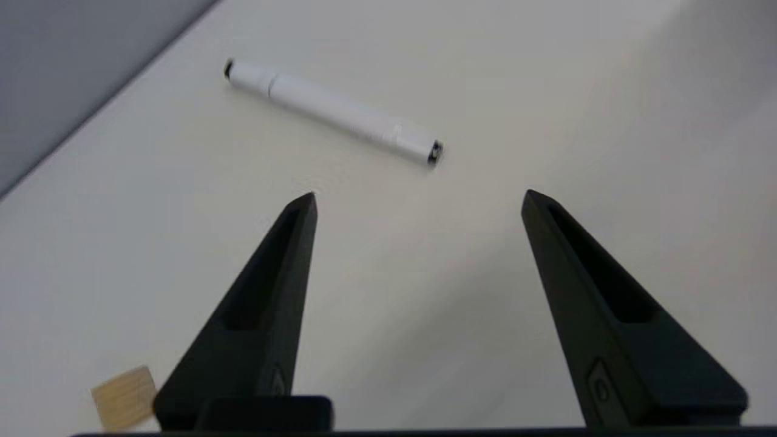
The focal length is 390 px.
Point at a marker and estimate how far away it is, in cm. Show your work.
Location: (289, 91)
Edges: (328, 122), (339, 94)
Size in pixels = √((339 - 328)² + (122 - 94)²) = 30 px
True size ≈ 2.1 cm
Distance = focal length × true size / size in pixels = 390 × 2.1 / 30 = 27.3 cm
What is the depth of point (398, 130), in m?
0.252
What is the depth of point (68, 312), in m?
0.272
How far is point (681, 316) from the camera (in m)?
0.219
